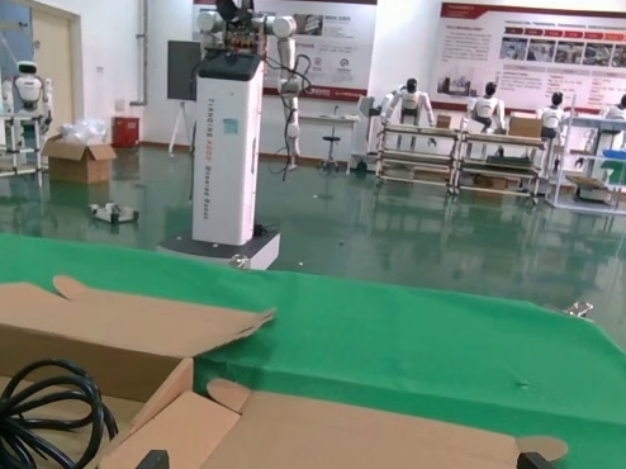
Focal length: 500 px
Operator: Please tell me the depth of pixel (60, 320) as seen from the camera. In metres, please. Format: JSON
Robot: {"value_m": 0.518}
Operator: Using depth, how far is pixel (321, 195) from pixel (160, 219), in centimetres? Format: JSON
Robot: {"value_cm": 188.2}
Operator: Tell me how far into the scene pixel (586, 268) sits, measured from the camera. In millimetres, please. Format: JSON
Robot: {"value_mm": 3710}
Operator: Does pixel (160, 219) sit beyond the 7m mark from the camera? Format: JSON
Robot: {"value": false}
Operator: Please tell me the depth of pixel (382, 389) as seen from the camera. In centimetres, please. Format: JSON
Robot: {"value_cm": 49.7}
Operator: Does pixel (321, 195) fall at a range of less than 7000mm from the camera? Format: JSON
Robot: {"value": true}
